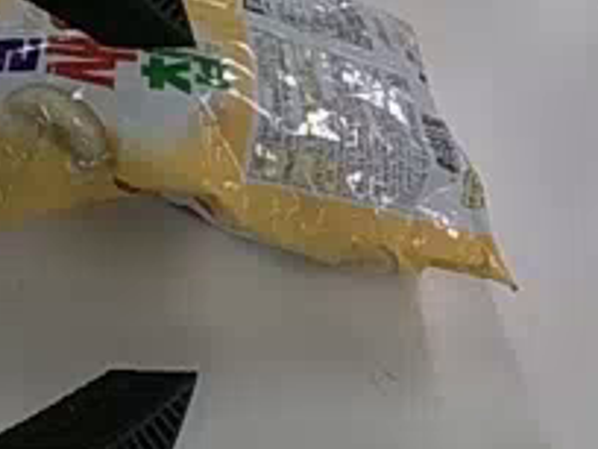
Q: How far do you reckon the spot at column 165, row 259 is from the spot at column 382, row 294? (Unit: centimeters)
A: 9.8 centimeters
Q: The spot at column 63, row 57 — depth? (Unit: centimeters)
A: 23.5 centimeters
Q: For this image, is the camera closer to the spot at column 382, row 294 or not, when compared with the spot at column 21, row 19?
A: No
Q: Checking: how far is the spot at column 526, row 227 from my camera right now? (Unit: centimeters)
A: 35.9 centimeters
Q: Check: the spot at column 165, row 259 nearer than 10 centimeters to camera?
A: No
Q: What's the range from the camera to the spot at column 552, row 186? (Unit: centimeters)
A: 38.9 centimeters
Q: I need to know: is the spot at column 379, row 212 over 48 centimeters from the camera?
A: No
